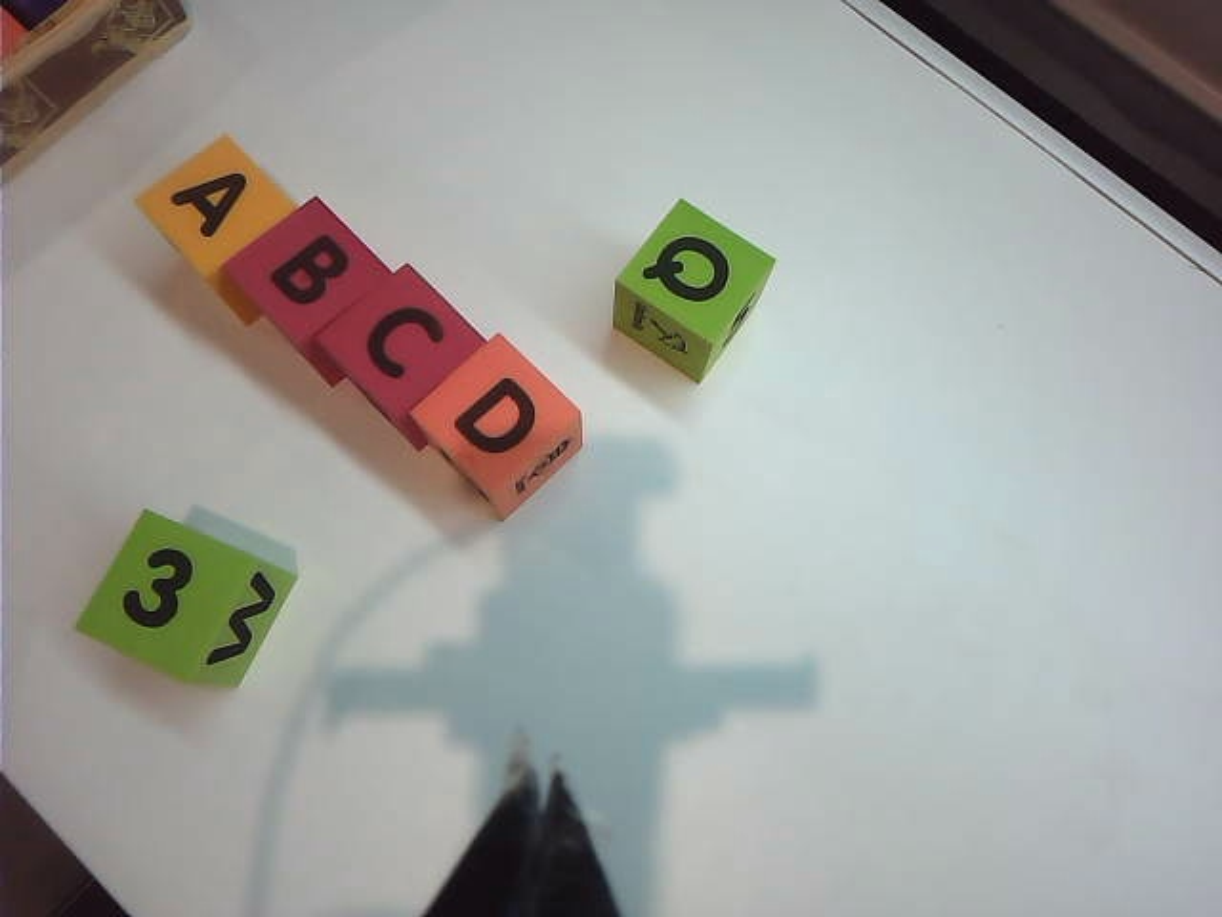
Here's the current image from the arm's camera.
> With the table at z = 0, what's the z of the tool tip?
about 28.8 centimetres
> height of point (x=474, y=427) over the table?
about 5.0 centimetres
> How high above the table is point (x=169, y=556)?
about 5.0 centimetres
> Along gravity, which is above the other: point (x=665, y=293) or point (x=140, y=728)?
point (x=665, y=293)
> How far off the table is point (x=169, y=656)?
about 5.0 centimetres
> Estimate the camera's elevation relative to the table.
about 39.1 centimetres
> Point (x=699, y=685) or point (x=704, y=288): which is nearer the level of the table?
point (x=699, y=685)
